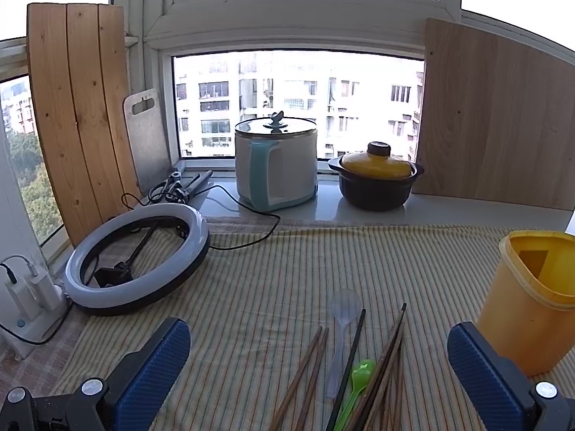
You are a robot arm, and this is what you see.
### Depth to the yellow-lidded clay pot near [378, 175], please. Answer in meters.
Close to 0.576 m.

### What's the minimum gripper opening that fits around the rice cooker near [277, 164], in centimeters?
Looks like 15.9 cm.

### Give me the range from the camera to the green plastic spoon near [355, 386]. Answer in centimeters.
About 28.5 cm from the camera.

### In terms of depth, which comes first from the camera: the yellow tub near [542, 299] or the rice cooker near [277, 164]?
The yellow tub sits closer.

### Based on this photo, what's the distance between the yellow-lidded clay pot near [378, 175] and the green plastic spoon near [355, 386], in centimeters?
Close to 40.0 cm.

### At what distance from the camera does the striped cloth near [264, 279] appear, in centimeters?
I'd estimate 42.4 cm.

